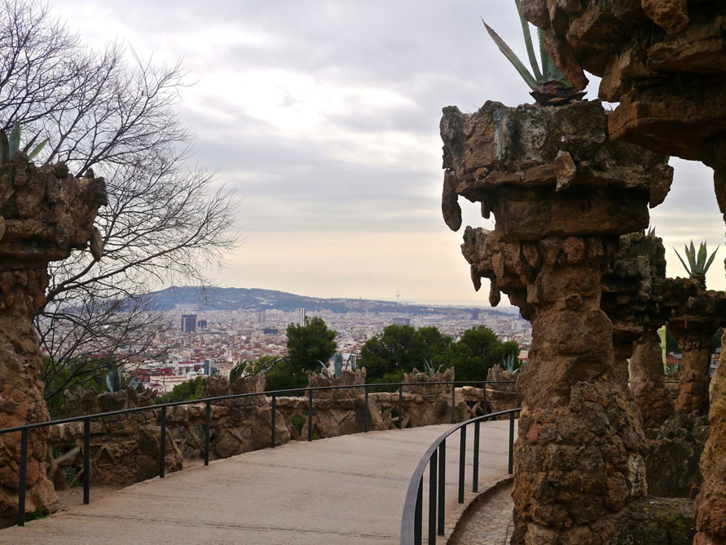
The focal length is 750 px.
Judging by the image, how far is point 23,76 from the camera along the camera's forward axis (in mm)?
14558

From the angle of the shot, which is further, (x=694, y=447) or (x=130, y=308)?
(x=130, y=308)

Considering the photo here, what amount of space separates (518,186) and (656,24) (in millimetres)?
2407

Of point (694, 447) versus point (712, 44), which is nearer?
point (712, 44)

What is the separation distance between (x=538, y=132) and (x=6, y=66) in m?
12.3

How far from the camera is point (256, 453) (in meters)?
10.2

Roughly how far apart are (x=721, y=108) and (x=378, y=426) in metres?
11.0

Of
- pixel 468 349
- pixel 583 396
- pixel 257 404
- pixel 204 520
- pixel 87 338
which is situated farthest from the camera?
pixel 468 349

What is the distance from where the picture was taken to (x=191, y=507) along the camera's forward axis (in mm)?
7066

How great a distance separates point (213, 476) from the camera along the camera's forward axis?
337 inches

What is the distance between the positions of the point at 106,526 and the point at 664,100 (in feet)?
17.9

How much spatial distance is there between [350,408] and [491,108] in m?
8.89

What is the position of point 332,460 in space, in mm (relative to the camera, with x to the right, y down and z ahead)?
(-402, 2437, 9746)

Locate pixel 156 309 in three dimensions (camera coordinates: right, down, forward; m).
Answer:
(-4.90, 0.88, 17.73)

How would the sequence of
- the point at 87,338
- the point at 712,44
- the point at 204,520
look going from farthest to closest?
the point at 87,338, the point at 204,520, the point at 712,44

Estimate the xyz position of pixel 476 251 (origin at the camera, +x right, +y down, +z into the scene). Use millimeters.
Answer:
(1226, -225, 8146)

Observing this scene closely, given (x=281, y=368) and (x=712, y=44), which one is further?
(x=281, y=368)

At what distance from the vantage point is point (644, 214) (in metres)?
5.65

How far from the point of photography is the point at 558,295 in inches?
226

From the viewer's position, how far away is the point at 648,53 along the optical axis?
129 inches

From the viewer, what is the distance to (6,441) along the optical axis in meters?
7.25

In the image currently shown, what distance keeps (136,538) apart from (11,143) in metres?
4.45

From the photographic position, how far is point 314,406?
1334 centimetres
